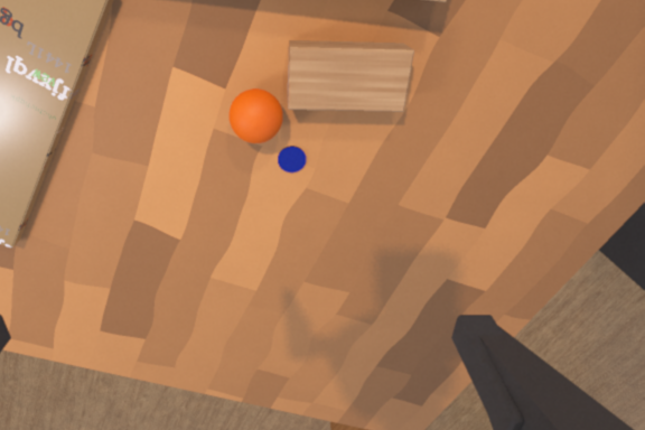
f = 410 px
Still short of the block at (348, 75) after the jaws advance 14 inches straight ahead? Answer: No
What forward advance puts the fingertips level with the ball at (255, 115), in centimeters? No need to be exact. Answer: Approx. 21 centimeters
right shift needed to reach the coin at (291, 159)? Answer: Yes
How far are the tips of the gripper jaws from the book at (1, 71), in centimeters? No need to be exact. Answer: Approx. 30 centimeters
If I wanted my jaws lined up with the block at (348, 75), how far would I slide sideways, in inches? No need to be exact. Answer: Right 2 inches
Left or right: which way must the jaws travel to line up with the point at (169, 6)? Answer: Left
